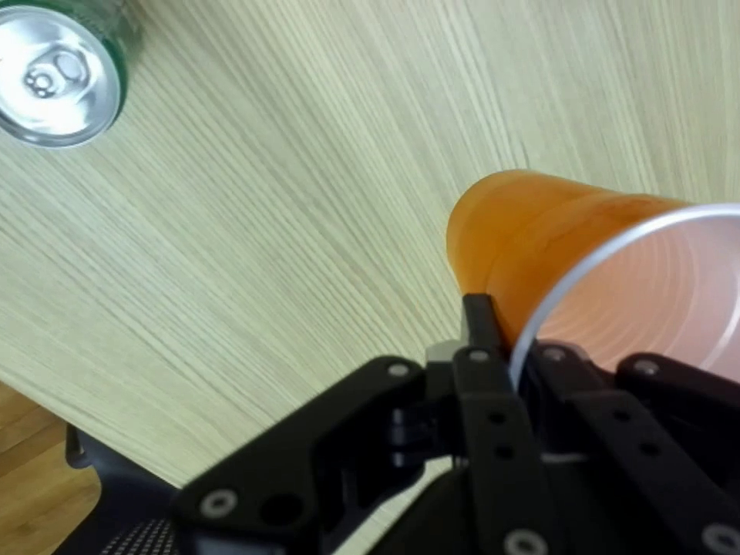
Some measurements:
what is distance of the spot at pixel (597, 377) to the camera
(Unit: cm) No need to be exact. 12 cm
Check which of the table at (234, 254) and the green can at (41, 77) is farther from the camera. The table
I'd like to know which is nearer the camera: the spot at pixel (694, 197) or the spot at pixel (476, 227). The spot at pixel (476, 227)
